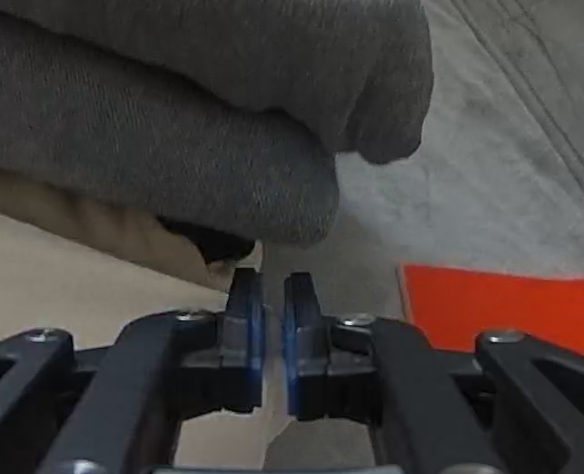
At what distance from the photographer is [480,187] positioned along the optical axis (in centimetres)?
34.2

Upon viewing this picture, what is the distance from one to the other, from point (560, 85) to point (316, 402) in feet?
1.208

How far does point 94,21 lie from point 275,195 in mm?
63

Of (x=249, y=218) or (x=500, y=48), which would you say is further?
(x=500, y=48)

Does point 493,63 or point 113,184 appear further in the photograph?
point 493,63

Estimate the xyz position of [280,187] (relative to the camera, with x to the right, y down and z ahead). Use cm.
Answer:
(-0.3, -1.3, 17.5)

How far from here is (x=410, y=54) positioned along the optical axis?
16.8cm

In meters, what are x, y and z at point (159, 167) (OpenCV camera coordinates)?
(-0.034, -0.017, 0.168)

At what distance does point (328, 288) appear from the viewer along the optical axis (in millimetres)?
265

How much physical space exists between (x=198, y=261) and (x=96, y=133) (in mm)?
48

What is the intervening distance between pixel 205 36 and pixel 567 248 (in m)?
0.252

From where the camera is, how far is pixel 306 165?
0.177 metres

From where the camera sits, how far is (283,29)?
0.153 meters

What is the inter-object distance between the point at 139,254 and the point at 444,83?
10.20 inches

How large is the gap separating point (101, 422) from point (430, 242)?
9.78 inches

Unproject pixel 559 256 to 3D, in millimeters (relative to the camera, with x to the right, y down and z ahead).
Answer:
(137, 13, 329)

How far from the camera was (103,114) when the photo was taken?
0.162m

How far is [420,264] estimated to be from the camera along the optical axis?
292 millimetres

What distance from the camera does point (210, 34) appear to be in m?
0.153

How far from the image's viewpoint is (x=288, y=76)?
0.160 meters
